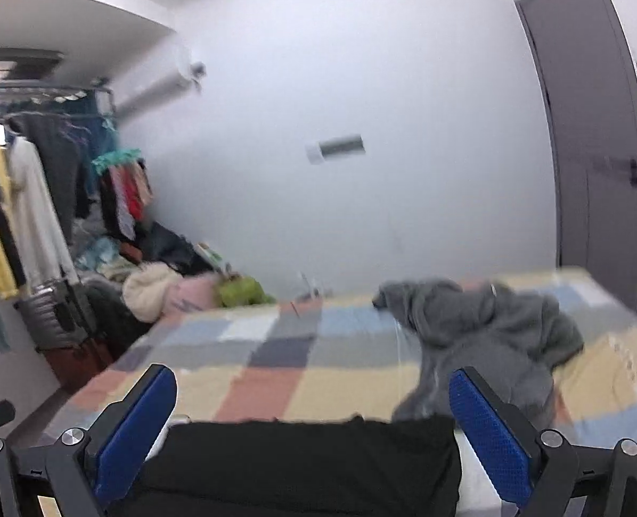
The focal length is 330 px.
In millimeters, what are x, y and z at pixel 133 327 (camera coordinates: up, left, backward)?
(-446, 1208, -1867)

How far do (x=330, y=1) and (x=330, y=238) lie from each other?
5.076 feet

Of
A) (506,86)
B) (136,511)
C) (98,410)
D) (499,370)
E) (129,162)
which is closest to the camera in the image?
(136,511)

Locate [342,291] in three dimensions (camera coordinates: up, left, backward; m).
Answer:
(-0.215, -0.160, -2.145)

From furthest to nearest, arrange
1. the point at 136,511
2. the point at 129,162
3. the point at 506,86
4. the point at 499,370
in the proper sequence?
1. the point at 129,162
2. the point at 506,86
3. the point at 499,370
4. the point at 136,511

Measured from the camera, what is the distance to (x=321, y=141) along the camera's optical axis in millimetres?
1873

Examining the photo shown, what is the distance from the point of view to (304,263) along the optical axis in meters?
2.129

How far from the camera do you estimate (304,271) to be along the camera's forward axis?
2.145 m

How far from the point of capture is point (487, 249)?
1.882m

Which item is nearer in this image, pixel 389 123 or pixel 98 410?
pixel 98 410

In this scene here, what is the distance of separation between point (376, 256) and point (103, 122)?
204.2 cm

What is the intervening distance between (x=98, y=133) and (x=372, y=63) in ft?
5.872

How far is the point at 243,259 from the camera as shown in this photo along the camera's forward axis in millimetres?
2195

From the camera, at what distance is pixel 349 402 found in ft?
2.229

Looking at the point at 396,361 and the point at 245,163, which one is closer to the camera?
the point at 396,361

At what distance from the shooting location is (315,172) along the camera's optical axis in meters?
1.938

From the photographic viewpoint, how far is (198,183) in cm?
208.1

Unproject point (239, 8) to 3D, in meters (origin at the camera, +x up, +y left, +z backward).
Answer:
(1.664, 0.498, -1.647)

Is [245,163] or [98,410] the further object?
[245,163]

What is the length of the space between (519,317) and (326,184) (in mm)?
1503

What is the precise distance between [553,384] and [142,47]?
283.0 centimetres

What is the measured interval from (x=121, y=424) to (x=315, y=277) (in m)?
2.078

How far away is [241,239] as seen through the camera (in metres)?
2.154
